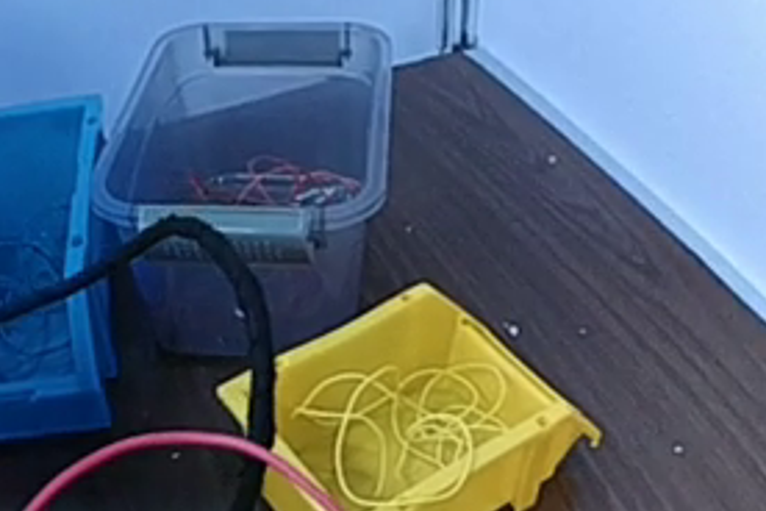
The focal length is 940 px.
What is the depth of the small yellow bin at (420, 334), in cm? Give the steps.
Actual span ≈ 12.9 cm
Edges: (340, 330), (499, 508)
Apparent span = sqrt((499 - 340)^2 + (508 - 330)^2) = 239 px
Depth = focal length * actual span / apparent span = 940 * 12.9 / 239 = 50.7 cm
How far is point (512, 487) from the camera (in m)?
0.494
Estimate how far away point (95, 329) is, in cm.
54.5
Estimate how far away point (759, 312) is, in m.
0.610
